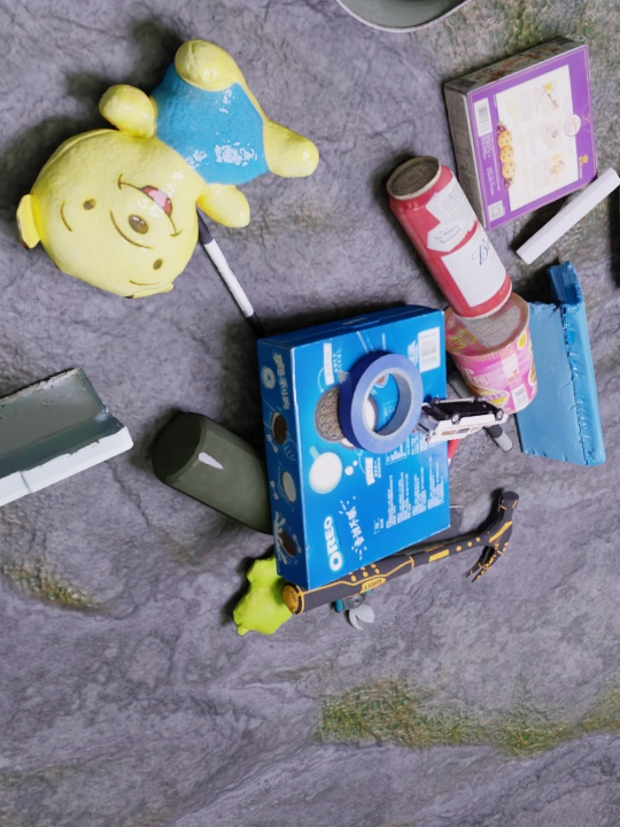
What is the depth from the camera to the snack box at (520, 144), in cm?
103.1
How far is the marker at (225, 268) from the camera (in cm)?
93.0
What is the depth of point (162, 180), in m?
0.78
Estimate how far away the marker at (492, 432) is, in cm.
118.3
